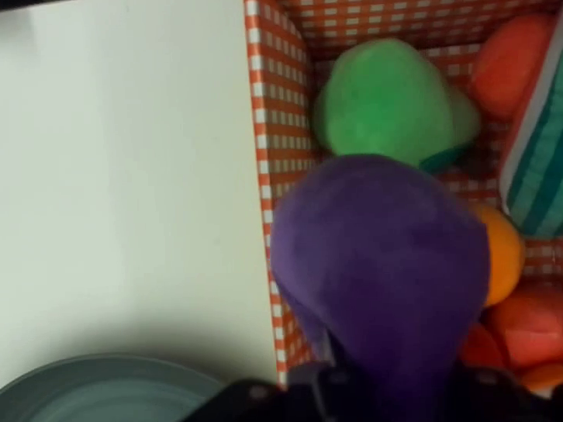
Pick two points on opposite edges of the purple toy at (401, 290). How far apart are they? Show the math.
Actual size ≈ 6.3 cm
Edge pixels: (298, 186), (458, 348)
Apparent size = √((458 − 298)² + (348 − 186)²) = 228 px
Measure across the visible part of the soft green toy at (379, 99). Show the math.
Actual size ≈ 8.2 cm
Edge pixels: (323, 89), (478, 117)
Apparent size = √((478 − 323)² + (117 − 89)²) = 158 px
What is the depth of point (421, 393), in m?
0.142
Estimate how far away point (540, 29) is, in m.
0.257
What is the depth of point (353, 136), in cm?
26.6
